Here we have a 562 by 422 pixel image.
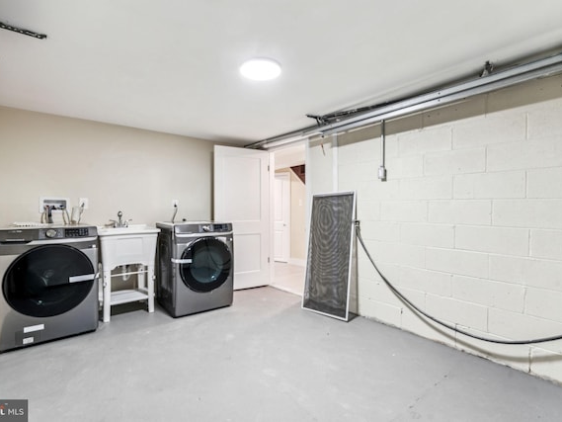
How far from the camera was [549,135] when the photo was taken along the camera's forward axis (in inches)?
78.8

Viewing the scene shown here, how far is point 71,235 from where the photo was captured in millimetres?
2593

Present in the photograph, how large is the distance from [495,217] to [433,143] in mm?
774

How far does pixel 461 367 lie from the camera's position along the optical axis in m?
2.17

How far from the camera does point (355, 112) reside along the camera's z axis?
302 centimetres

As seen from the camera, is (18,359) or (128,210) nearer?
(18,359)

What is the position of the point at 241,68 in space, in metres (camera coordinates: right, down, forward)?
(-0.28, -1.01, 2.12)

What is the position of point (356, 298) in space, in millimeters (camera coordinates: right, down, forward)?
(807, 947, 3245)

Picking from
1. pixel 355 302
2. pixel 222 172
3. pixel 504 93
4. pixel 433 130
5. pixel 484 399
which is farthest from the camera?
pixel 222 172

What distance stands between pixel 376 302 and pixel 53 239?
3026 mm

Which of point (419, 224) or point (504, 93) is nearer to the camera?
point (504, 93)

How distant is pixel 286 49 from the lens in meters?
1.88

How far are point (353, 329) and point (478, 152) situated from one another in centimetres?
184

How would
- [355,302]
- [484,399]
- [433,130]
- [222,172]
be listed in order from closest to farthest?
[484,399], [433,130], [355,302], [222,172]

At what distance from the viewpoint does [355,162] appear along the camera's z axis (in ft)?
10.7

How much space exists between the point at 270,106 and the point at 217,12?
1406mm

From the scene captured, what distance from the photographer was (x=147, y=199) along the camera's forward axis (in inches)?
148

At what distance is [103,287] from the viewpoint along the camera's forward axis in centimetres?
302

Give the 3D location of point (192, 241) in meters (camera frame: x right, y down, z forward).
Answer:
(-0.96, 0.33, 3.21)

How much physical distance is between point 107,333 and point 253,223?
2.24 metres

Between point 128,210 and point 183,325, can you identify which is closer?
point 183,325

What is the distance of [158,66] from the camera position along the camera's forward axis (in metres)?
2.10

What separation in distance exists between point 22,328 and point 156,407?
1.50 m
